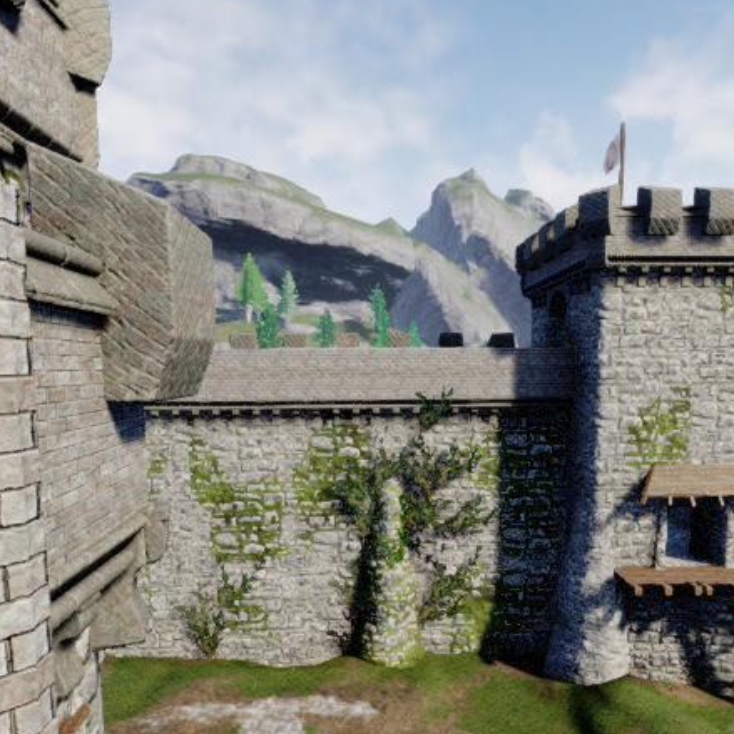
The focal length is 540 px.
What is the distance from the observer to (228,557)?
2715 cm

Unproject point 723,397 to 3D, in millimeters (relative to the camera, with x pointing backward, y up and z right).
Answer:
(-24214, -1495, 16568)

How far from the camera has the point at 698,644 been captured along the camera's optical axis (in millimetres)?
24230

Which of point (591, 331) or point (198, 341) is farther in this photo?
point (591, 331)

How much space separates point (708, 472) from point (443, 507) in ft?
40.9

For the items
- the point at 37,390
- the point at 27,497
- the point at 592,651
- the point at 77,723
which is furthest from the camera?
the point at 592,651

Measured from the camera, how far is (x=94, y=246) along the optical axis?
198 inches

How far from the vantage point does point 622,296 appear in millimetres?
24244

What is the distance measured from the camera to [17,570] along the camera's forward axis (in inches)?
137

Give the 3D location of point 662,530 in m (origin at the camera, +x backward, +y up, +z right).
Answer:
(-23.97, -7.77, 13.94)

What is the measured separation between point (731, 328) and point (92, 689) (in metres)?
27.7

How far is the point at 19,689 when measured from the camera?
3454 millimetres

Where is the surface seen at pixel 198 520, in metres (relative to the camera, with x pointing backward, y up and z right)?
(-27.17, -8.04, -8.64)

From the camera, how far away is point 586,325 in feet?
83.6

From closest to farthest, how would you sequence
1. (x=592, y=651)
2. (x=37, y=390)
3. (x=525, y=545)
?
(x=37, y=390) < (x=592, y=651) < (x=525, y=545)

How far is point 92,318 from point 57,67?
29.3 ft

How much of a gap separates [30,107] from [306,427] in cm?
1887

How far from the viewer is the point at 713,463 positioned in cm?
2420

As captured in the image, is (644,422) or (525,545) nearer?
(644,422)

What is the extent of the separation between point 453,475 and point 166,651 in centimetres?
1768

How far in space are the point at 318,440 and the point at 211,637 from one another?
11.7 meters

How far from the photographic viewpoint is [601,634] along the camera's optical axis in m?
23.6

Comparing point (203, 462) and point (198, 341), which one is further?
point (203, 462)
